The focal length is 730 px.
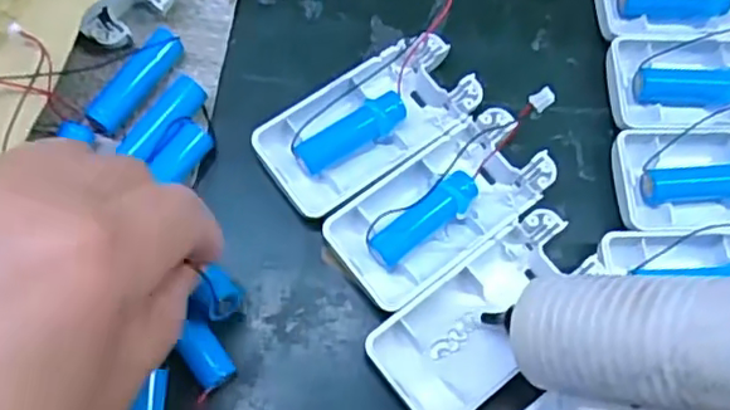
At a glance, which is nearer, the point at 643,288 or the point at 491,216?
the point at 643,288

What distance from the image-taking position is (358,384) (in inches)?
11.03

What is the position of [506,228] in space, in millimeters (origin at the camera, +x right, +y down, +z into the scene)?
(56, 9, 290)

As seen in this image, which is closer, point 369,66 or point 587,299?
point 587,299

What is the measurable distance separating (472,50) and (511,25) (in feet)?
0.076

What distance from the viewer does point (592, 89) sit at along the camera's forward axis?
324 mm

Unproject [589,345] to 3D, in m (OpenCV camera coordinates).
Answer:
(0.067, 0.042, 0.217)

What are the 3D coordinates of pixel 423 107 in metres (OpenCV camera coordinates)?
(0.025, -0.042, 0.316)

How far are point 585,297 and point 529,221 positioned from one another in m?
0.069

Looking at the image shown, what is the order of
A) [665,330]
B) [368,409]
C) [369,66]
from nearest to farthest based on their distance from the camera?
[665,330], [368,409], [369,66]

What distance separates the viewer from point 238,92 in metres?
0.314

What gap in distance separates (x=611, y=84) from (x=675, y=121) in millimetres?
31

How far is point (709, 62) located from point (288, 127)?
18.9 centimetres

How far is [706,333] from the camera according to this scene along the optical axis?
19.0 cm

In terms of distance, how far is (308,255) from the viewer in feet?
0.958

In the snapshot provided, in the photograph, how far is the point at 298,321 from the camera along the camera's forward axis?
0.284m

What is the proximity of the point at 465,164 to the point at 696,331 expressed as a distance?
4.93 inches

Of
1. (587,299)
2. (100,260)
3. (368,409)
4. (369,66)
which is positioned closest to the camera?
(100,260)

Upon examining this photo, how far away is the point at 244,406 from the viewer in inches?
10.65

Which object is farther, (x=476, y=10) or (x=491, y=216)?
(x=476, y=10)

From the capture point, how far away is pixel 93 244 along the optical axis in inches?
6.79

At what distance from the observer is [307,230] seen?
295 mm

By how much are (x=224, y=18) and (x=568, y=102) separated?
0.513 feet
